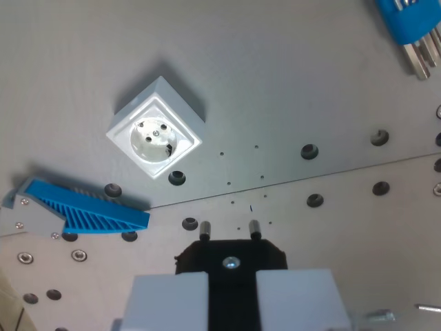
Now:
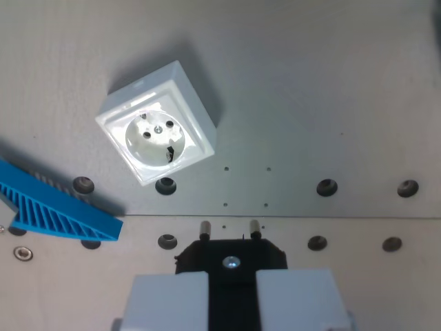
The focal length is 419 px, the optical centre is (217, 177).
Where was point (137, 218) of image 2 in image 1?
[161, 208]
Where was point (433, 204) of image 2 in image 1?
[406, 147]
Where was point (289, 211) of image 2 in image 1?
[283, 178]
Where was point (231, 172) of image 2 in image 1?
[226, 155]
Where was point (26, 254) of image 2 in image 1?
[82, 256]
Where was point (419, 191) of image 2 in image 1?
[390, 138]
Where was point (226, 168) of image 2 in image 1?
[221, 153]
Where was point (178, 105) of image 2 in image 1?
[164, 111]
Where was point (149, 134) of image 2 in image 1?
[150, 138]
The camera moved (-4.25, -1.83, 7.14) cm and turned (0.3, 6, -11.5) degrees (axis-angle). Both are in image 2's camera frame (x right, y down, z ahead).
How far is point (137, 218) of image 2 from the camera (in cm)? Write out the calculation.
In image 1: (161, 208)
Lens distortion: small
Without the rotation = (161, 208) rotated by (-0.3, -6, 11.5) degrees = (110, 194)
Disparity in x = 110 − 137 = -27 px
Pixels from centre = 110 − 217 = -107 px
Depth = (focal length × move right − pixels from centre × move ahead) / disparity = (419 × (-4.25) − (-107) × 7.14) / (-27) = (-1780.75 − (-763.98)) / (-27) = -1016.77 / (-27) = 37.7 cm
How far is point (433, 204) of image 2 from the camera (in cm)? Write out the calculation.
In image 1: (406, 147)
Lens distortion: small
Without the rotation = (406, 147) rotated by (-0.3, -6, 11.5) degrees = (357, 183)
Disparity in x = 357 − 433 = -76 px
Pixels from centre = 357 − 217 = 140 px
Depth = (focal length × move right − pixels from centre × move ahead) / disparity = (419 × (-4.25) − 140 × 7.14) / (-76) = (-1780.75 − 999.6) / (-76) = -2780.35 / (-76) = 36.6 cm
